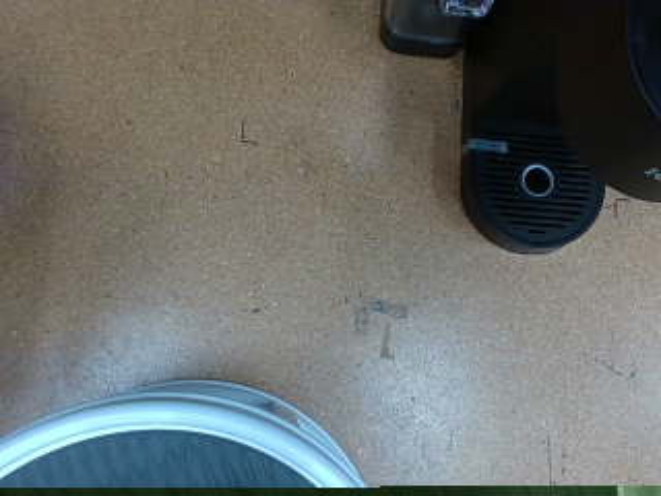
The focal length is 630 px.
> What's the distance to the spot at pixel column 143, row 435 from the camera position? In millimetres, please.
336
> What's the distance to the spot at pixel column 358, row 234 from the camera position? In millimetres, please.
543
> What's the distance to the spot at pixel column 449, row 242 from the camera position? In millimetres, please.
551
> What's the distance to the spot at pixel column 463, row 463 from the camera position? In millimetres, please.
523
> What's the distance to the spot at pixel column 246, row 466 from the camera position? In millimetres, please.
339
